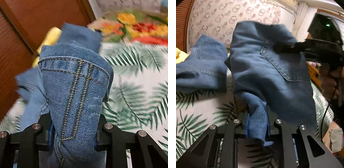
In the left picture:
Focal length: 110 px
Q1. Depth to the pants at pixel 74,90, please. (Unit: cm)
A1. 8.5 cm

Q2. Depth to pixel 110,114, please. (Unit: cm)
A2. 24.2 cm

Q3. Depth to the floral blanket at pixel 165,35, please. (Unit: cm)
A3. 63.6 cm

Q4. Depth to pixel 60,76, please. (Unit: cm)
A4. 8.6 cm

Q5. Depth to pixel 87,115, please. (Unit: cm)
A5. 8.5 cm

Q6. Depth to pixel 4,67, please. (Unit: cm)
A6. 62.8 cm

